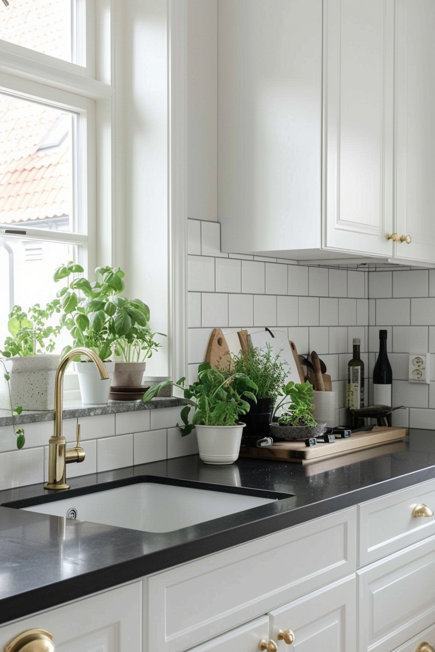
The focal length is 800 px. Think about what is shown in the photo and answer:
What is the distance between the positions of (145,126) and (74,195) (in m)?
0.30

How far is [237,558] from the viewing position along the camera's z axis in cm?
151

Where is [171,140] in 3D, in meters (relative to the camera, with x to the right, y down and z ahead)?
(-0.14, -0.55, 2.37)

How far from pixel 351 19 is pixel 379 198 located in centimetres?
56

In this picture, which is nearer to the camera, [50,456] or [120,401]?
[50,456]

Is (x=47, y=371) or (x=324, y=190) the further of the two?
(x=324, y=190)

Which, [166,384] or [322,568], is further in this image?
[166,384]

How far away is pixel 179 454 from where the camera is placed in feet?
7.75

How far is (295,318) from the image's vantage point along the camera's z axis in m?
2.89

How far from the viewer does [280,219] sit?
96.1 inches

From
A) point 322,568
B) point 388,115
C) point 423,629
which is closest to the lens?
point 322,568

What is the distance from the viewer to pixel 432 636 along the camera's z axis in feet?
7.37

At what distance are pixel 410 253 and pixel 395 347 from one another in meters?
0.56

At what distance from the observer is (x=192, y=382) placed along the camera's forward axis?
2425 mm

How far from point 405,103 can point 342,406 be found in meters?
1.16

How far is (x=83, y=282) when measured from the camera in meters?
2.17

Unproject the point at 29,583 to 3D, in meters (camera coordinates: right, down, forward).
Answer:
(-0.27, 0.37, 1.12)

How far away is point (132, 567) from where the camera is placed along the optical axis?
125 cm

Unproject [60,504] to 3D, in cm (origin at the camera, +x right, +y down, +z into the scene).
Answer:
(-36, 41, 180)

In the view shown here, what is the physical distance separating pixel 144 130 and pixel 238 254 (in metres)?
0.50

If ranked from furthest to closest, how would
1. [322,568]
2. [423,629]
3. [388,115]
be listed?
[388,115], [423,629], [322,568]

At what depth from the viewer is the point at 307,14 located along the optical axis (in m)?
2.38

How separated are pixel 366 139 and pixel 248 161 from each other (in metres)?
0.38
